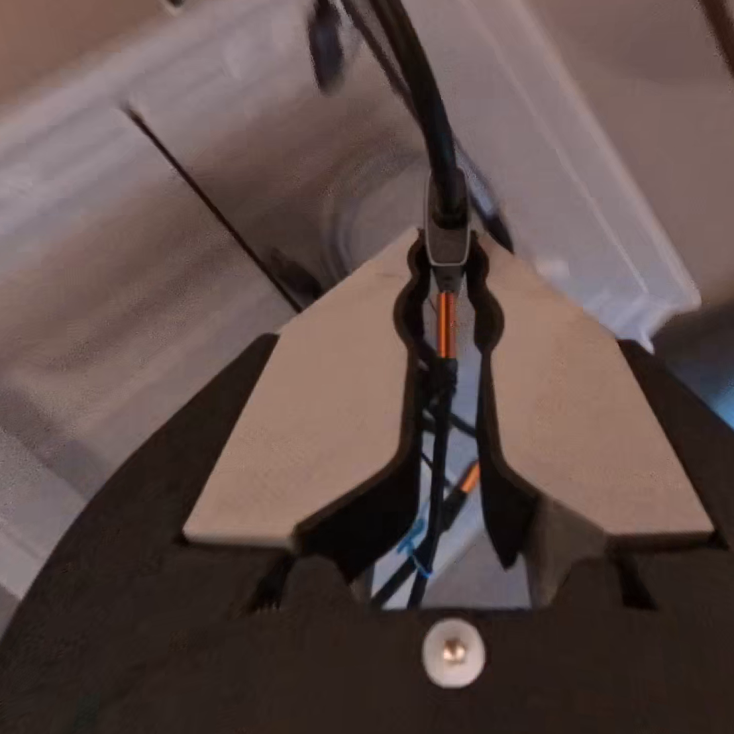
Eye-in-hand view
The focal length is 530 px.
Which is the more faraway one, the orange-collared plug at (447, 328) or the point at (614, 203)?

Looks like the point at (614, 203).

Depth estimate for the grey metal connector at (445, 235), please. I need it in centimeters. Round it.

Its depth is about 11 cm.

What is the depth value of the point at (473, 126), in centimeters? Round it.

The point at (473, 126) sits about 27 cm away.

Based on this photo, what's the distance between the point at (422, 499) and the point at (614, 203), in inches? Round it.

~7 in

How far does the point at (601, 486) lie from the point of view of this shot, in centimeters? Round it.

Its depth is about 7 cm.

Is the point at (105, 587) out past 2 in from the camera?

yes

